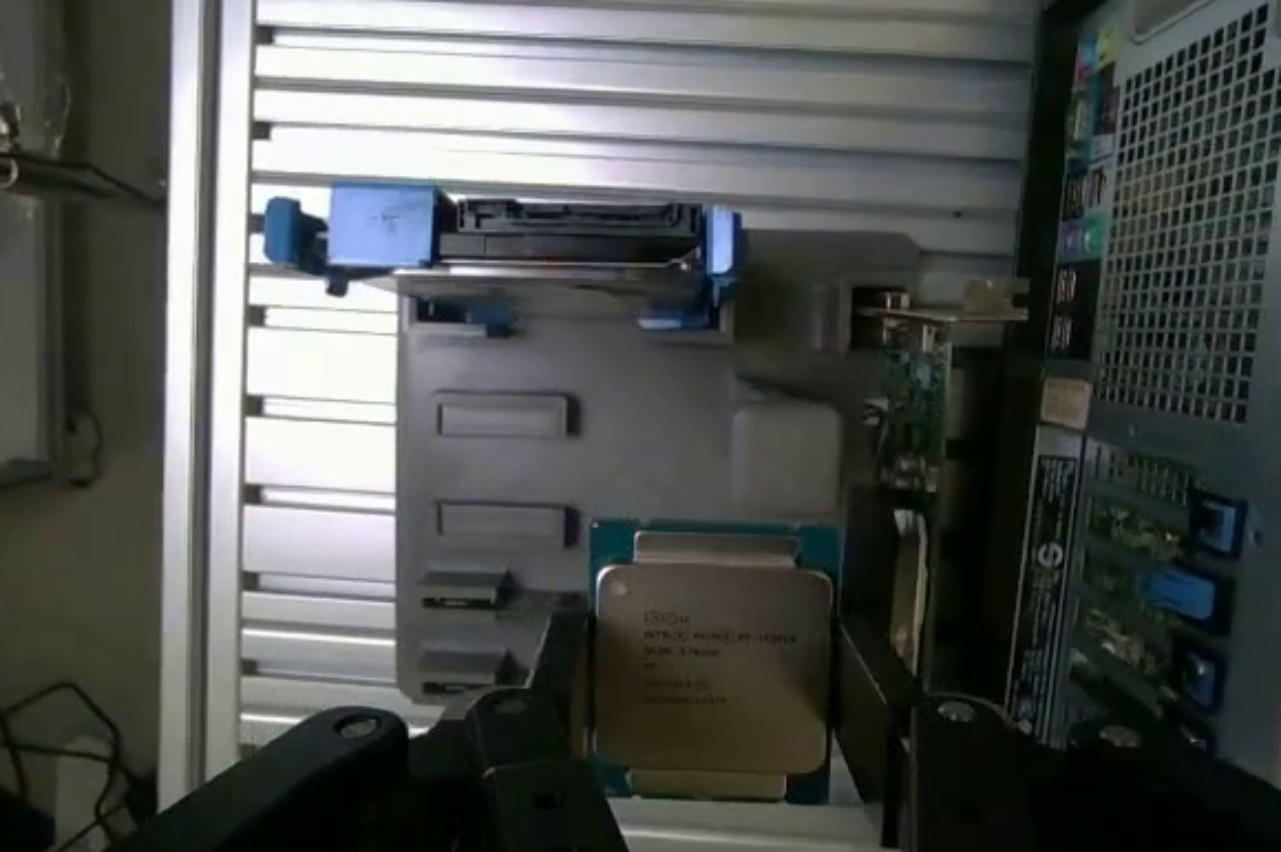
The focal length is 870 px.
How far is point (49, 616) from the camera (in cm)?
125.4
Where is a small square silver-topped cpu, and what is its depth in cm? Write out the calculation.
Pixel: (712, 674)
Edges: (709, 769), (715, 566)
Apparent span = √((715 - 709)² + (769 - 566)²) = 203 px
Physical span ≈ 3.4 cm
Distance = focal length × physical span / apparent span = 870 × 3.4 / 203 = 14.6 cm
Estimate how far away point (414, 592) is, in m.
0.355
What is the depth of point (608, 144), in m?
0.366
